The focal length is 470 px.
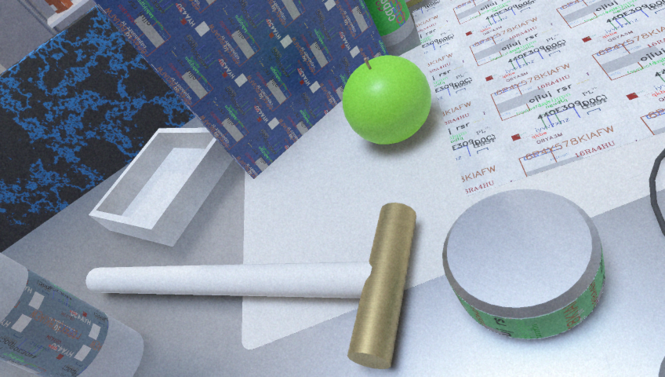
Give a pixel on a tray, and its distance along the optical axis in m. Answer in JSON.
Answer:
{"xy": [159, 184], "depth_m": 0.563}

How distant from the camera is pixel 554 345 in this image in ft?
0.831

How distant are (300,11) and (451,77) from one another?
154mm

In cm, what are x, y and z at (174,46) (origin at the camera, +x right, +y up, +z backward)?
(-13.2, 11.8, -38.8)

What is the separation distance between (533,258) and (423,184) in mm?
131

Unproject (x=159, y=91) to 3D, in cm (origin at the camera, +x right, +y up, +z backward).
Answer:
(-31.2, 17.5, -84.2)

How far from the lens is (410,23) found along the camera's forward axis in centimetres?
52.0

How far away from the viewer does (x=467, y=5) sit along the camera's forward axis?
50.4cm

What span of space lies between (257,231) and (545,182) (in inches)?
9.62

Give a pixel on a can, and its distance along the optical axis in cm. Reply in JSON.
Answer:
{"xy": [525, 263], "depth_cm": 25.2}

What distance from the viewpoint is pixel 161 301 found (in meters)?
0.428

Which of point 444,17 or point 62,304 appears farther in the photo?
point 444,17

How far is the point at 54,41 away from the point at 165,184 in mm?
382

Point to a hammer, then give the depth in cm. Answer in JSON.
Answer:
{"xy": [300, 281], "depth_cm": 33.4}

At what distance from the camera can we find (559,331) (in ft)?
0.820

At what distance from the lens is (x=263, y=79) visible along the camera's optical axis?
442 millimetres

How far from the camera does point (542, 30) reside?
42.1cm

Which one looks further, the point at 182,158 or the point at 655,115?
the point at 182,158

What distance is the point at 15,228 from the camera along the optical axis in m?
0.893

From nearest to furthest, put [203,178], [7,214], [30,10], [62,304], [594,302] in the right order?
[594,302] < [62,304] < [203,178] < [7,214] < [30,10]
